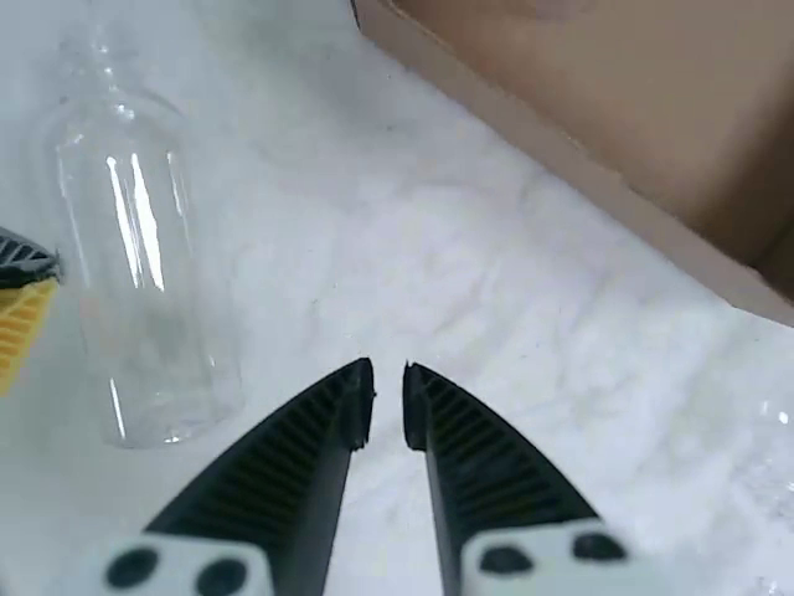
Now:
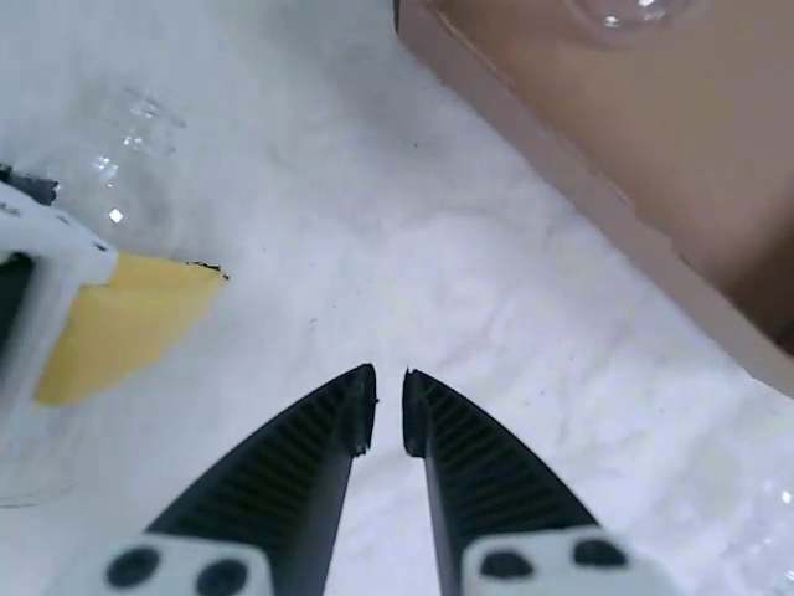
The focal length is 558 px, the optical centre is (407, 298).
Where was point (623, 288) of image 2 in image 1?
[599, 238]
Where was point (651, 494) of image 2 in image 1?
[653, 431]
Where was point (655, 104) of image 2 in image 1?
[605, 63]
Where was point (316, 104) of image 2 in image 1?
[295, 102]
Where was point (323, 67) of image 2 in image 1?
[296, 68]
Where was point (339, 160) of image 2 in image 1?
[321, 151]
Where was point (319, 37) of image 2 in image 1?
[290, 41]
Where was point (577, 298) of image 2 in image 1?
[557, 252]
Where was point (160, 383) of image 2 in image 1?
[184, 375]
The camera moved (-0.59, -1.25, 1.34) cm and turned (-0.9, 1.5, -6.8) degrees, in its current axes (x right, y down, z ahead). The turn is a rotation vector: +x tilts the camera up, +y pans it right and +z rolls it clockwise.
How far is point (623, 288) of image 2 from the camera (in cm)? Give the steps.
Match in image 1: (599, 238)
Lens distortion: small
Without the rotation = (599, 238) rotated by (0.9, -1.5, 6.8) degrees = (589, 252)
Parallax in y = 252 - 288 = -36 px
Pixels from centre = 252 - 298 = -46 px
Depth = (focal length * move down - pixels from centre * move ahead) / parallax = (558 * (-1.25) - (-46) * 1.34) / (-36) = (-697.5 - (-61.64)) / (-36) = -635.86 / (-36) = 17.7 cm
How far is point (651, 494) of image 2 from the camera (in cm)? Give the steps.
Match in image 1: (653, 431)
Lens distortion: small
Without the rotation = (653, 431) rotated by (0.9, -1.5, 6.8) degrees = (618, 447)
Parallax in y = 447 - 494 = -47 px
Pixels from centre = 447 - 298 = 149 px
Depth = (focal length * move down - pixels from centre * move ahead) / parallax = (558 * (-1.25) - 149 * 1.34) / (-47) = (-697.5 - 199.66) / (-47) = -897.16 / (-47) = 19.1 cm
